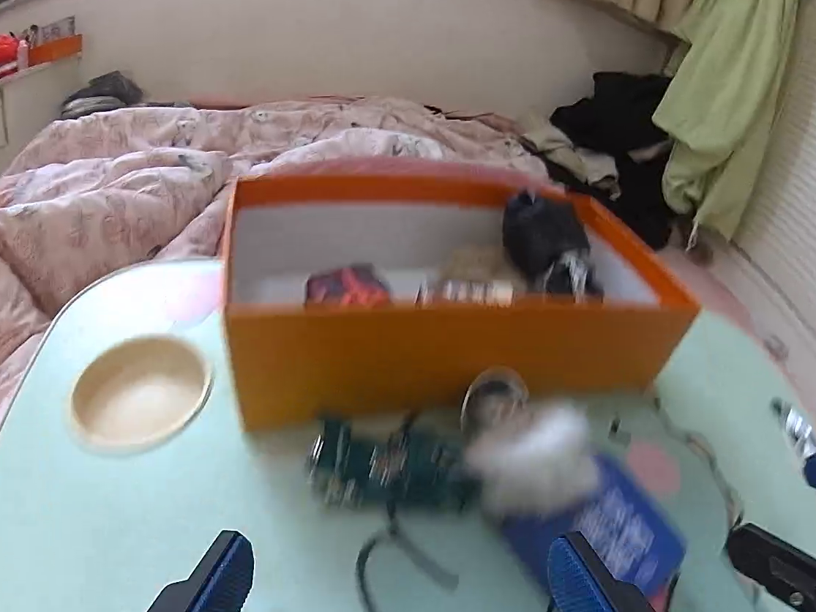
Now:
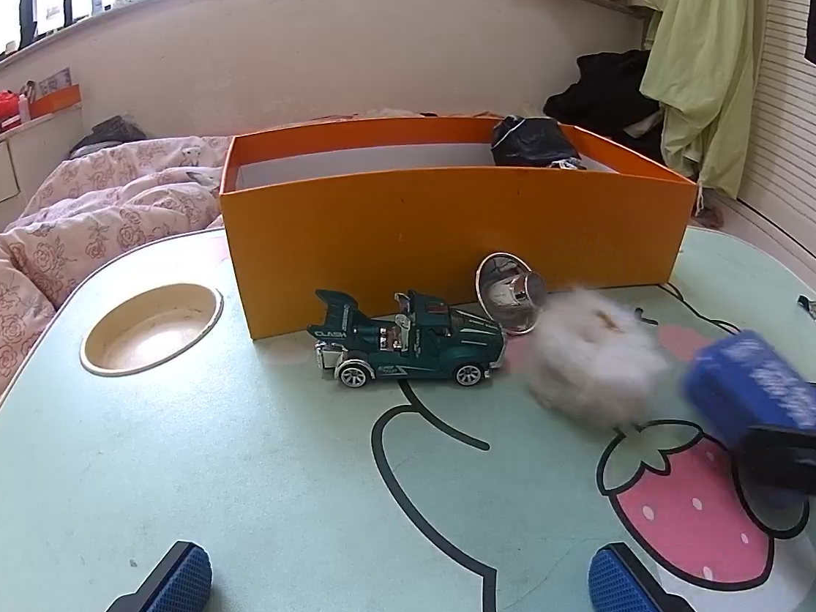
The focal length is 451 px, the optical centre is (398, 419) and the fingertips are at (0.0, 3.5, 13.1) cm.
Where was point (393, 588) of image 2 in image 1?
out of view
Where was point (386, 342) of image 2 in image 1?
[375, 466]
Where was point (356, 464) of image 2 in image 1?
[340, 587]
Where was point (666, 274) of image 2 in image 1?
[649, 380]
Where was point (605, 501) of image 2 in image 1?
out of view
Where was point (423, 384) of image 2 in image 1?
[406, 513]
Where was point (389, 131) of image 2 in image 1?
[399, 190]
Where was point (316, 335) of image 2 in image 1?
[310, 456]
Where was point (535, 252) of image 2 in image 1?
[526, 367]
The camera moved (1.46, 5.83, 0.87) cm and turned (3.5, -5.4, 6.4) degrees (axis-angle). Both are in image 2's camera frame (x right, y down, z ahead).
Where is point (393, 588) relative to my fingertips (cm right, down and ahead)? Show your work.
In image 1: out of view, so can't triangulate
Depth by eye: about 11.2 cm
Right of the camera: about -0.1 cm
Down from the camera: about 4.4 cm
From the fingertips = (right, down, depth) - fingertips = (-0.1, 4.4, 11.2) - (0.0, 3.5, 13.1) = (-0.1, 0.9, -1.9) cm
Between the fingers? yes
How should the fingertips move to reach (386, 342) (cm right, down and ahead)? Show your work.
In image 1: (375, 466)
Lens distortion: small
With the camera's turn undone = (375, 466) rotated by (-3.5, 5.4, -6.4) degrees = (424, 494)
Disparity in y = 494 - 342 = 152 px
Pixels from centre = 494 - 419 = 75 px
Depth = (focal length * move down - pixels from centre * move ahead) / disparity = (451 * 5.83 - 75 * 0.87) / 152 = (2629.33 - 65.25) / 152 = 2564.08 / 152 = 16.9 cm
Right of the camera = (x - centre x) * depth / focal length = (386 - 398) * 16.9 / 451 = -0.4 cm
Down from the camera = (y - centre y) * depth / focal length = (342 - 419) * 16.9 / 451 = -2.9 cm
From the fingertips = (right, down, depth) - fingertips = (-0.4, -2.9, 16.9) - (0.0, 3.5, 13.1) = (-0.4, -6.4, 3.8) cm
Between the fingers? no
